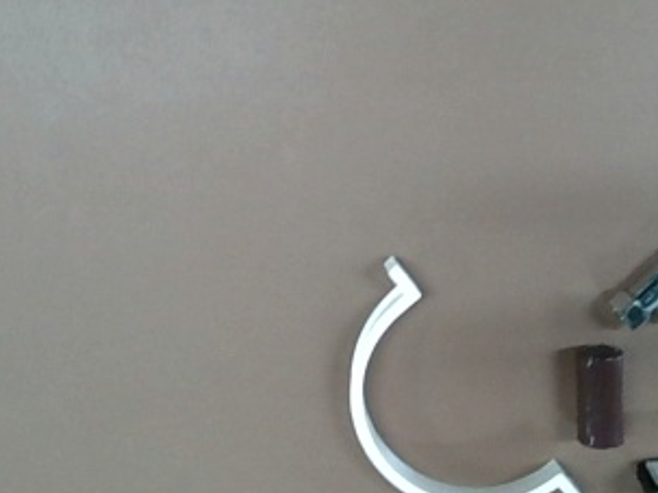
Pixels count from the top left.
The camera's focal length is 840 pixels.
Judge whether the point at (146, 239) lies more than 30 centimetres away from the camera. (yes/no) Yes
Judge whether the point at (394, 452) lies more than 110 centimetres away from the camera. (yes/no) No
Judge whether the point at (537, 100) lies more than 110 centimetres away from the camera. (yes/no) No
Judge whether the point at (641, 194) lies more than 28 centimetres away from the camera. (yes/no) Yes
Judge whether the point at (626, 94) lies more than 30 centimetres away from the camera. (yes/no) Yes
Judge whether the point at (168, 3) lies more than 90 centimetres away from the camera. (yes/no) No
